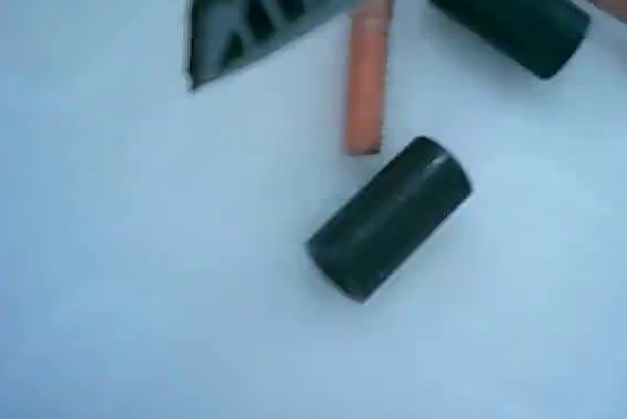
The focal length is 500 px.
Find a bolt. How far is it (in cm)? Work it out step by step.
Position in the image: (367, 79)
Endpoints: (347, 67), (385, 71)
Span in the image = √((385 - 347)² + (71 - 67)²) = 38 px
True span ≈ 1.7 cm
Distance from the camera = focal length × true span / span in the image = 500 × 1.7 / 38 = 22.4 cm
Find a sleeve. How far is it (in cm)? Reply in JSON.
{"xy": [390, 218], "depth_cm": 20.0}
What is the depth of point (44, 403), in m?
0.266
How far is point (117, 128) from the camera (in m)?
0.252
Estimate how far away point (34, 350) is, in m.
0.264
